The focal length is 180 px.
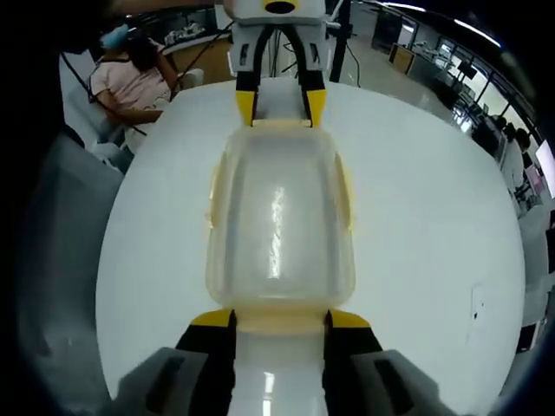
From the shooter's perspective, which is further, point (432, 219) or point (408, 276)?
point (432, 219)

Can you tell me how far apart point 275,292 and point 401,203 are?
19.2 centimetres

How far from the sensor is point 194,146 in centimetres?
23.0

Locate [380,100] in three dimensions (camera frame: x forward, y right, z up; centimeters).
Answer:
(29.9, 23.4, 28.4)

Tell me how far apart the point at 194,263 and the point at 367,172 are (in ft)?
0.765

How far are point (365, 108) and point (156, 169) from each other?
38.4 cm

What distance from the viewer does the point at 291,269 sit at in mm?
138

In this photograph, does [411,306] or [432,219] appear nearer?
[411,306]

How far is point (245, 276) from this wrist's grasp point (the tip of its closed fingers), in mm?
41

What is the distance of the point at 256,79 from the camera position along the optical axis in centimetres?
14.3

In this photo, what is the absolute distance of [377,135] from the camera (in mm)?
244

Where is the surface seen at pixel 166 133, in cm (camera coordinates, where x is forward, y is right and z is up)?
(24.9, -19.7, 15.8)

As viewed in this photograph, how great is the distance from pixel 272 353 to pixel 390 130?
376 millimetres

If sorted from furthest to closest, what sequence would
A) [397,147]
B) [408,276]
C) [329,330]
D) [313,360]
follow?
[397,147] → [408,276] → [313,360] → [329,330]

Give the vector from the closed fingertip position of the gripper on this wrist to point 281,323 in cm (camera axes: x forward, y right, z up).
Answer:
(-1.7, -0.9, -1.3)

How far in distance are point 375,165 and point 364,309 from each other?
7.33 inches

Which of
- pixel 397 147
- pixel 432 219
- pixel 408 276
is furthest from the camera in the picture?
pixel 397 147

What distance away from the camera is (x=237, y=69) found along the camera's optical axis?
5.26 inches

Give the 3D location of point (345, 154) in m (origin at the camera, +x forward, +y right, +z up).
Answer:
(0.223, 0.091, 0.093)

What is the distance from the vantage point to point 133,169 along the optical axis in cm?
22.2

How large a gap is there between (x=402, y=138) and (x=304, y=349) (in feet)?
1.172

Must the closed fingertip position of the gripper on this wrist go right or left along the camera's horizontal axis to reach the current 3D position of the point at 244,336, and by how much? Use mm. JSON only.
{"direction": "left", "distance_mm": 43}

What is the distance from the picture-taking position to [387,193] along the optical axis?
0.202 m

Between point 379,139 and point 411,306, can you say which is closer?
point 411,306

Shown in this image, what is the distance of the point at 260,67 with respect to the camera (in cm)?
13.7

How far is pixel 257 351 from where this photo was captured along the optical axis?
14.0 cm

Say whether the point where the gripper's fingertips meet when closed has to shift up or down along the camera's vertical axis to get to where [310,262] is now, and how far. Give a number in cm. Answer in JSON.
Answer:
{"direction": "up", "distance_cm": 2.4}
